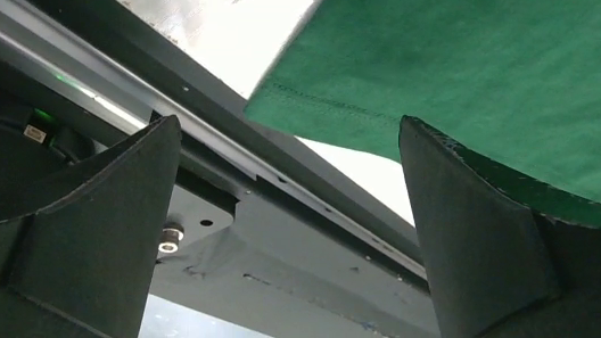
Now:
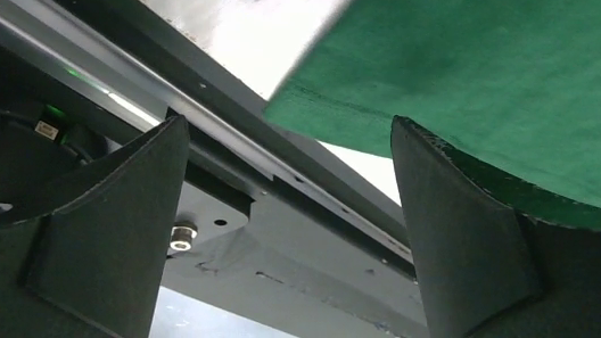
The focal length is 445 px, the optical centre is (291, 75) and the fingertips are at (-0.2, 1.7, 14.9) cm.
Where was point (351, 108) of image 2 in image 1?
[327, 103]
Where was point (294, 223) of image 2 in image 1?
[278, 222]
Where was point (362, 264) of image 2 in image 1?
[347, 262]
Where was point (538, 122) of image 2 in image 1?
[502, 111]
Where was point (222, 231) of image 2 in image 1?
[208, 232]
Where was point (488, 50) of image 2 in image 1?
[450, 44]
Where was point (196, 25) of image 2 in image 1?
[177, 28]
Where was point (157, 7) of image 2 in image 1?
[141, 11]
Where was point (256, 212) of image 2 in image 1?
[241, 212]
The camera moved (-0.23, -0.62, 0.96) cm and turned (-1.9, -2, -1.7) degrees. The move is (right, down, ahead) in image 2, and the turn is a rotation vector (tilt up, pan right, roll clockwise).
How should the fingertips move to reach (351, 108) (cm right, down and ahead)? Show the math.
Same point in image 1: (327, 103)
Lens distortion: small
Without the rotation = (327, 103) rotated by (1.9, 2, 1.7) degrees = (342, 90)
Disparity in y = 90 - 108 = -18 px
Pixels from centre = 90 - 75 = 15 px
Depth = (focal length × move down - pixels from centre × move ahead) / disparity = (445 × (-0.62) - 15 × 0.96) / (-18) = (-275.9 - 14.4) / (-18) = -290.3 / (-18) = 16.1 cm
Right of the camera = (x - centre x) × depth / focal length = (351 - 291) × 16.1 / 445 = 2.2 cm
Down from the camera = (y - centre y) × depth / focal length = (108 - 75) × 16.1 / 445 = 1.2 cm
From the fingertips = (right, down, depth) - fingertips = (2.2, 1.2, 16.1) - (-0.2, 1.7, 14.9) = (2.4, -0.5, 1.2) cm
Between the fingers? maybe
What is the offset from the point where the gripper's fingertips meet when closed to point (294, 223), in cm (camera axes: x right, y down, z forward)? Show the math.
Same point in image 1: (278, 222)
Lens distortion: small
Without the rotation = (278, 222) rotated by (1.9, 2, 1.7) degrees = (289, 206)
Disparity in y = 206 - 223 = -17 px
Pixels from centre = 206 - 75 = 131 px
Depth = (focal length × move down - pixels from centre × move ahead) / disparity = (445 × (-0.62) - 131 × 0.96) / (-17) = (-275.9 - 125.76) / (-17) = -401.66 / (-17) = 23.6 cm
Right of the camera = (x - centre x) × depth / focal length = (294 - 291) × 23.6 / 445 = 0.2 cm
Down from the camera = (y - centre y) × depth / focal length = (223 - 75) × 23.6 / 445 = 7.8 cm
From the fingertips = (right, down, depth) - fingertips = (0.2, 7.8, 23.6) - (-0.2, 1.7, 14.9) = (0.4, 6.1, 8.7) cm
Between the fingers? no
